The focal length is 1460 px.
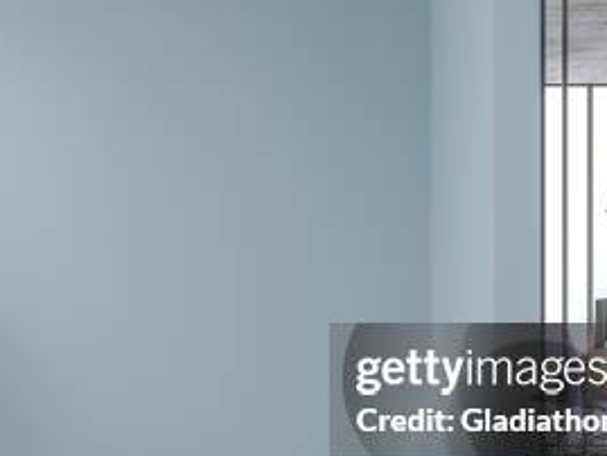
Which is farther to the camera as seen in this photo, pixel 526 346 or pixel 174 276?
pixel 174 276

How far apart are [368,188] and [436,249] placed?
599 mm

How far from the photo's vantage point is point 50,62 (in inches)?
352

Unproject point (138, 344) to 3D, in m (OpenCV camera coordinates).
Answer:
(-1.01, 0.71, 8.89)

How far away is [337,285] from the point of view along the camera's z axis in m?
9.01

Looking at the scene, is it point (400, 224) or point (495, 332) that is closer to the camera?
point (495, 332)

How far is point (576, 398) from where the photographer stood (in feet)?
36.7

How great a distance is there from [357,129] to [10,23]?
7.38ft

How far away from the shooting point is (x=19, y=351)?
8.82 m

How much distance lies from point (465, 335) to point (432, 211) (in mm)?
1256

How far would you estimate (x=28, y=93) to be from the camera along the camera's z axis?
8911 millimetres

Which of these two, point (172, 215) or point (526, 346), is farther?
point (172, 215)

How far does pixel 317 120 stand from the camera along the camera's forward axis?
9046mm

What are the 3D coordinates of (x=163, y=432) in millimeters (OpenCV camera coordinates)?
(-857, 1251, 8892)

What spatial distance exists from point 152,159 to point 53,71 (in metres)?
0.82

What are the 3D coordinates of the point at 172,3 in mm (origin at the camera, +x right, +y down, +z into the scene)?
(-813, -1396, 9037)

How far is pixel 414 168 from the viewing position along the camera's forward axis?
907 cm

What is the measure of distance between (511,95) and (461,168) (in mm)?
963

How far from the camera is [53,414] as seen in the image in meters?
8.83

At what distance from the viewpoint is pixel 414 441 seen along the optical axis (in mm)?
8933

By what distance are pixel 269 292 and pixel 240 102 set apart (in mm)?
1185
